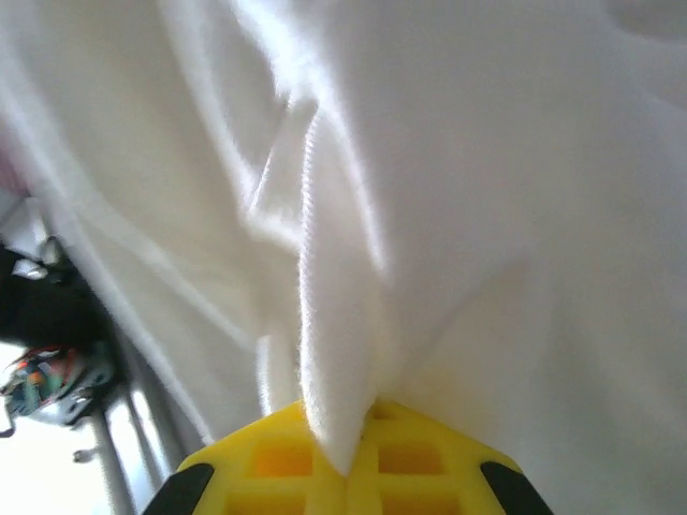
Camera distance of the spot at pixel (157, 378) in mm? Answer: 332
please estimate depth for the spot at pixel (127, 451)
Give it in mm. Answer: 317
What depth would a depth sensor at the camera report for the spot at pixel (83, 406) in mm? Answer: 352
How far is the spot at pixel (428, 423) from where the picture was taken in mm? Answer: 75
